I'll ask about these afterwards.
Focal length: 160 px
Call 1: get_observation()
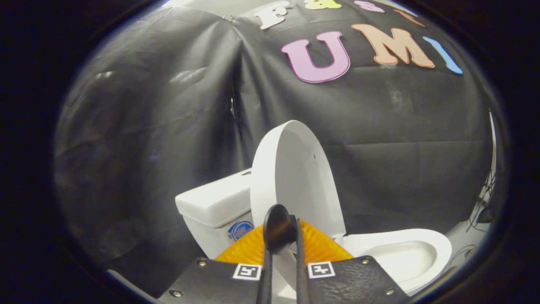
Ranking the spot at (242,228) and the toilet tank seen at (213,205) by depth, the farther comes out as the spot at (242,228).
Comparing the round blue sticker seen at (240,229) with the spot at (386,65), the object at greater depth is the spot at (386,65).
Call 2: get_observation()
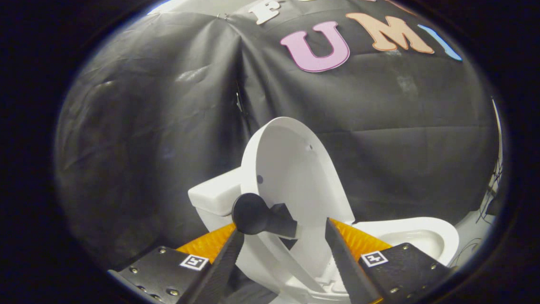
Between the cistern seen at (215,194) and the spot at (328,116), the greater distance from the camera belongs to the spot at (328,116).
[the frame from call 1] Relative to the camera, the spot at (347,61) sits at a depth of 51.4 centimetres.
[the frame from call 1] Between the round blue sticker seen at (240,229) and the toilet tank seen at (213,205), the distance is 5.4 centimetres.
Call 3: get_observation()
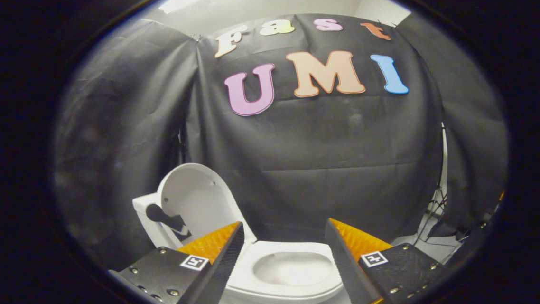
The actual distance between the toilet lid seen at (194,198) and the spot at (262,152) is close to 42.7 centimetres.
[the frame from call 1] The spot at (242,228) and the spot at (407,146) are 62.8 centimetres apart.
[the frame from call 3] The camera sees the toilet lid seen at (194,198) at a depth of 42.6 centimetres.
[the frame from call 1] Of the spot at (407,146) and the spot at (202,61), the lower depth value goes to the spot at (407,146).
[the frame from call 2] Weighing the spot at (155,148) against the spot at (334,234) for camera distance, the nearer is the spot at (334,234).
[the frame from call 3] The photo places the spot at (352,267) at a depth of 5.6 centimetres.
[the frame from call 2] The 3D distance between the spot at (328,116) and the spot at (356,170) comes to 28.7 centimetres.
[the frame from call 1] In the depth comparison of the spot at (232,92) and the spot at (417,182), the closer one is the spot at (417,182).
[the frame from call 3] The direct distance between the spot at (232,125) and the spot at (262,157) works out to 27.1 centimetres.
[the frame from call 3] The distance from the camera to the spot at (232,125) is 82.9 centimetres.
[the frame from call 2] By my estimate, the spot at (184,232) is 45.3 centimetres from the camera.
